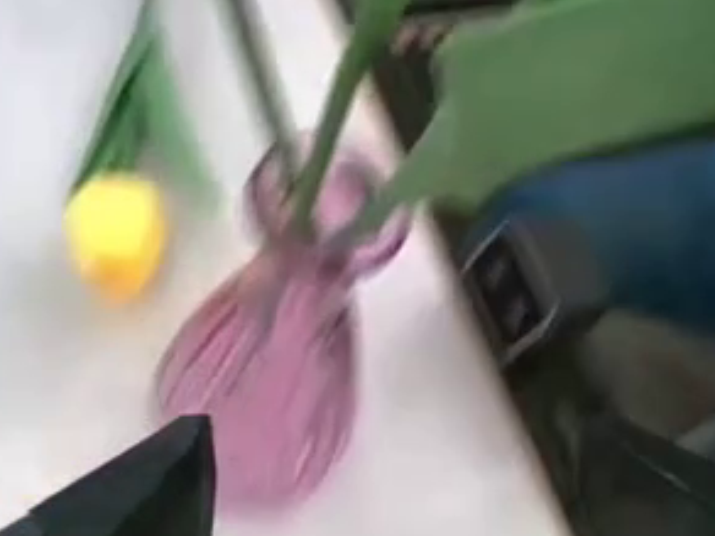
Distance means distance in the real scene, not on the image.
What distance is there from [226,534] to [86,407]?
2.66 inches

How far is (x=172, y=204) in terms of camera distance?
0.327 meters

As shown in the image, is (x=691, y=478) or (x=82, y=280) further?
(x=82, y=280)

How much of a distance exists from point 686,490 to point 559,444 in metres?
0.251

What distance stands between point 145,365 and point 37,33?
16.3cm

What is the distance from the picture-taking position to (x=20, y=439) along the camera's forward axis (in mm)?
266

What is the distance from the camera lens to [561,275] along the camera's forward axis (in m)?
0.289

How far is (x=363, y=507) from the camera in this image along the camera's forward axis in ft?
0.943

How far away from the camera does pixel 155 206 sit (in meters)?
0.290

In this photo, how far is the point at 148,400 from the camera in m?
0.285

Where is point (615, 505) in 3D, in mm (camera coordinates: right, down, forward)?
(31, 28, 94)

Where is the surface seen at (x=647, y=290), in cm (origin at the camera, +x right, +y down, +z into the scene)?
(26.0, 2.1, 72.5)

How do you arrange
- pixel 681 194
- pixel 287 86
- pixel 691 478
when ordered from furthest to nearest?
pixel 681 194, pixel 287 86, pixel 691 478

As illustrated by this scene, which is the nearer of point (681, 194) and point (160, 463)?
point (160, 463)

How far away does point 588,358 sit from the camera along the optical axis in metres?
0.293

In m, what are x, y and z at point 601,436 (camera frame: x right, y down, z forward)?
(0.030, 0.021, 0.099)

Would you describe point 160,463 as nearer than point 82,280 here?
Yes

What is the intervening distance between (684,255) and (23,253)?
0.574m

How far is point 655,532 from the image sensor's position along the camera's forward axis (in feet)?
0.279

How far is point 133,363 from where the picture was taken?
290mm

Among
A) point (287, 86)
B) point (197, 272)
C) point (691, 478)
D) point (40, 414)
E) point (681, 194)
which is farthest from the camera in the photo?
point (681, 194)

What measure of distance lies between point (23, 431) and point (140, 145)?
12.4 cm

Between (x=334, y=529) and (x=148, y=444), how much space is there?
20.0 centimetres
